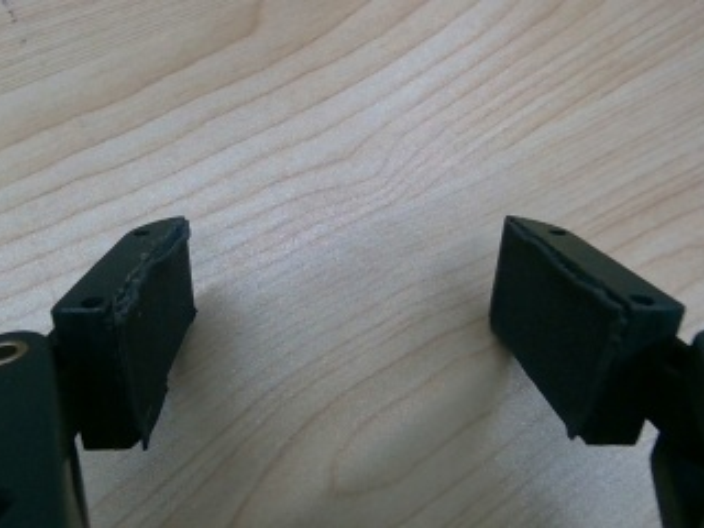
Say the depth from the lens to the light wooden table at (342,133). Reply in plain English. In camera coordinates, the light wooden table at (342,133) has a depth of 0.127 m.
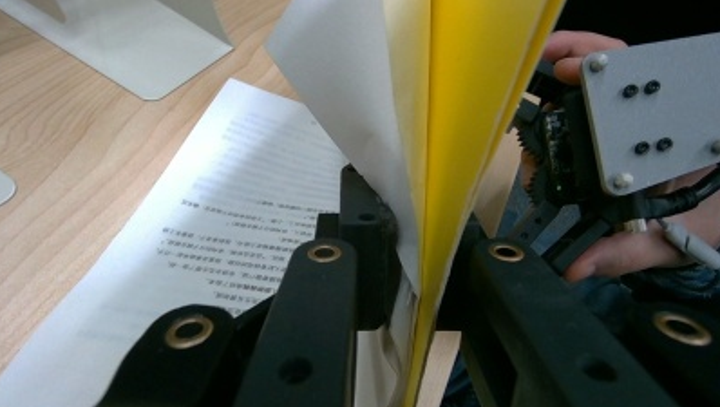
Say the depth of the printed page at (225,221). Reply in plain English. In camera coordinates, the printed page at (225,221) has a depth of 0.229 m.
